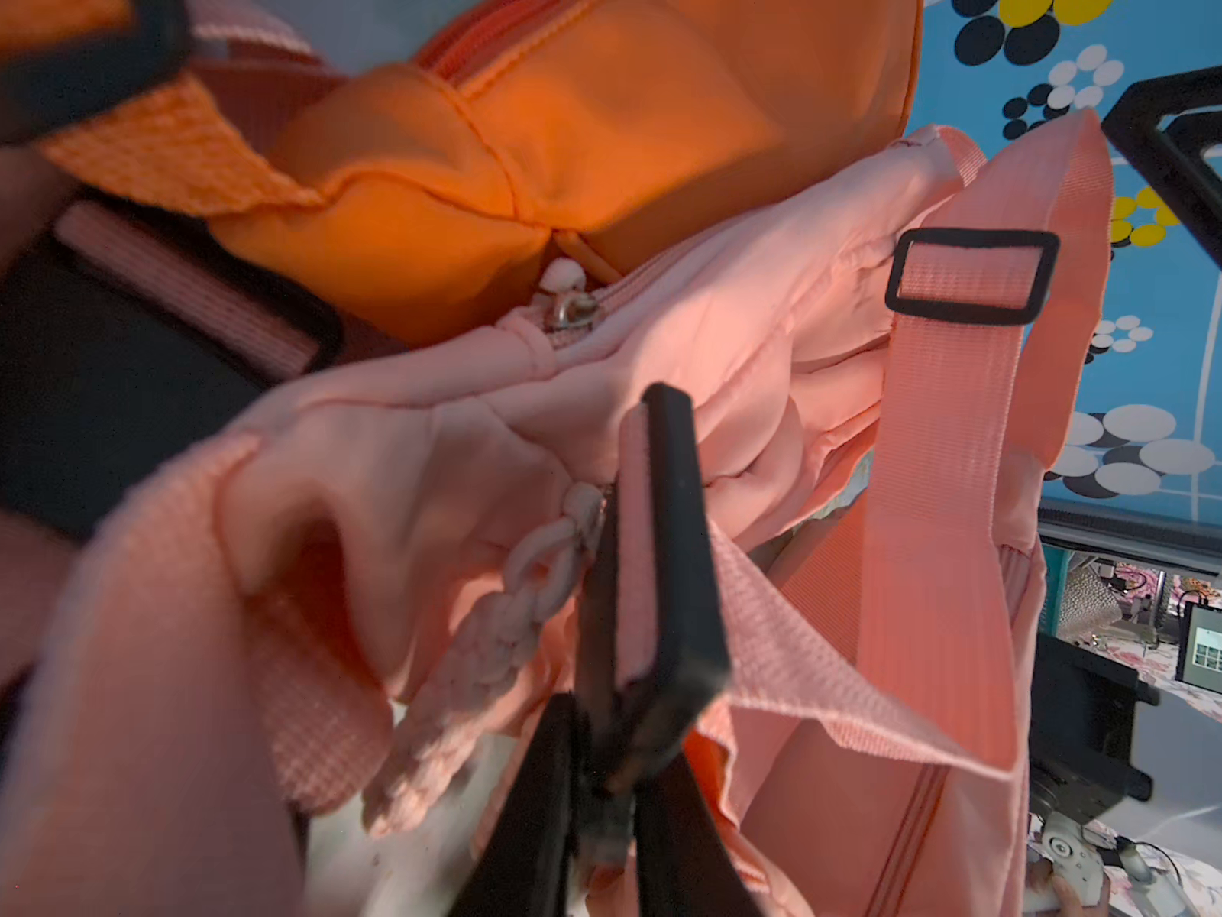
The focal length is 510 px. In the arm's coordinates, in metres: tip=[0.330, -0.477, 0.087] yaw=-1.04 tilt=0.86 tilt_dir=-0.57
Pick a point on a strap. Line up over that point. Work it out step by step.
Strap: at (159, 150)
Spot straight below the gripper: (499, 659)
Offset right in the picture ≈ -0.052 m
Offset up in the picture ≈ 0.086 m
Picture right, in the arm's axes = (cos(yaw), sin(yaw)) = (cos(-1.04), sin(-1.04)) = (0.506, -0.862)
Picture up, in the arm's axes = (-sin(yaw), cos(yaw)) = (0.862, 0.506)
Move = offset right · picture right + offset up · picture up = -0.052 · (0.506, -0.862) + 0.086 · (0.862, 0.506) = (0.048, 0.088) m
Goal = tip + move = (0.330, -0.477) + (0.048, 0.088) = (0.378, -0.389) m
Distance to move = √(0.048² + 0.088²) = 0.100 m
Lined up to begin with (within 0.02 m)? 0.100 ≥ 0.02, so no
